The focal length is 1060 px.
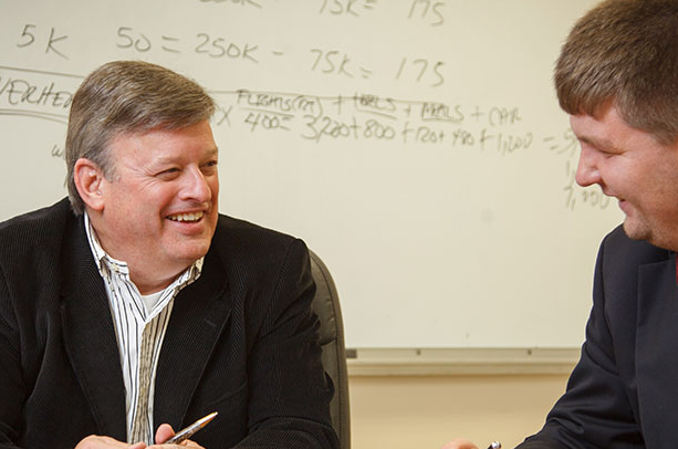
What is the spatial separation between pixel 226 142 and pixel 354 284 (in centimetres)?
57

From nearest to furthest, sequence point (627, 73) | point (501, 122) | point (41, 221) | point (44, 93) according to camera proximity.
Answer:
point (627, 73)
point (41, 221)
point (44, 93)
point (501, 122)

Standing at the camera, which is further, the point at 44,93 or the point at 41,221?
the point at 44,93

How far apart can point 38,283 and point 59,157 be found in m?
0.90

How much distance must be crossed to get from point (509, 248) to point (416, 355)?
0.47 m

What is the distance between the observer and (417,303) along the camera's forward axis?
127 inches

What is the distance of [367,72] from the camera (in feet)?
10.4

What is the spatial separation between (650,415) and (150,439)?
3.14 ft

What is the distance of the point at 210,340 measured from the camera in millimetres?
2035

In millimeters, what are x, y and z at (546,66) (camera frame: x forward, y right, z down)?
(3438, 668, -506)

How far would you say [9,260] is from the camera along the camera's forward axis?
6.56ft

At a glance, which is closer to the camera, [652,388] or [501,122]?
[652,388]

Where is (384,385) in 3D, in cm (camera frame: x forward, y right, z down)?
(318, 14, 49)

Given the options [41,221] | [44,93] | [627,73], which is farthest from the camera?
[44,93]

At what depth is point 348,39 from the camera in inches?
125

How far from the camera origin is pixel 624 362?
1723 millimetres

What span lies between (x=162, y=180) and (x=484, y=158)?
153 cm

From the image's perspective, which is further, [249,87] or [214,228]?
[249,87]

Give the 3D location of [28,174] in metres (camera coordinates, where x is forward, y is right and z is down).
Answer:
(2.80, -0.82, -0.13)

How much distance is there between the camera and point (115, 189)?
2.06 metres

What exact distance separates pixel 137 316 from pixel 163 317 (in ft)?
0.17

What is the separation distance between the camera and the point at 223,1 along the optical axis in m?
3.01

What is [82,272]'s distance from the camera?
80.9 inches
